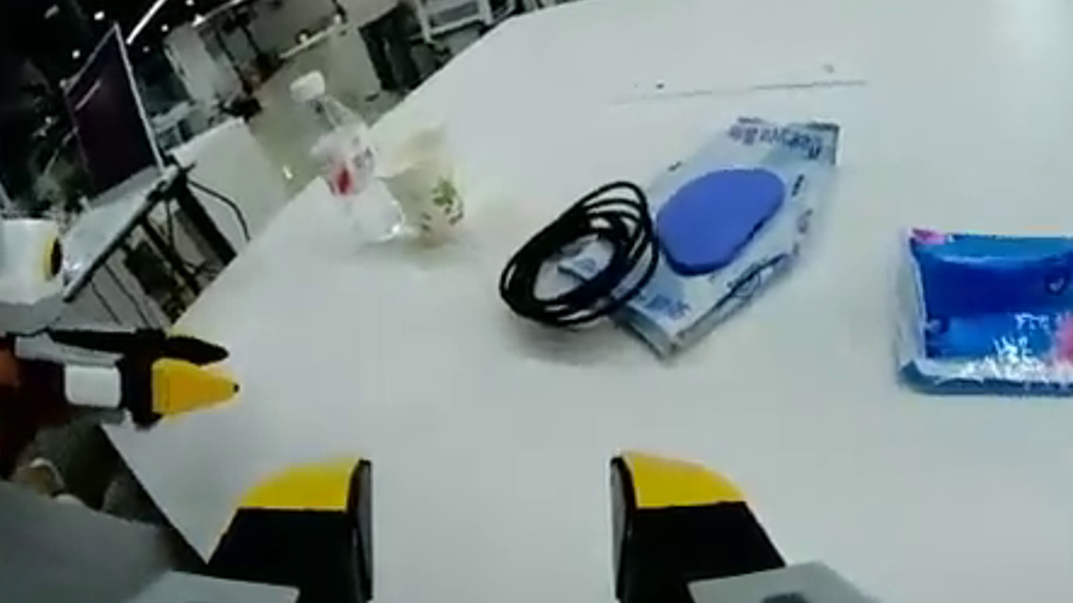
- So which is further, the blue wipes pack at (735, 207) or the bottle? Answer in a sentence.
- I'd go with the bottle.
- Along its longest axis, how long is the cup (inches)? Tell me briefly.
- About 3.7 inches.
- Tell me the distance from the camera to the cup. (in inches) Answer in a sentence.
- That's 15.8 inches.
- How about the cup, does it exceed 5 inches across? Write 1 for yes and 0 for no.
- 0
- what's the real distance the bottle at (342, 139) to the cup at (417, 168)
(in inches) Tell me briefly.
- Just about 3.5 inches.
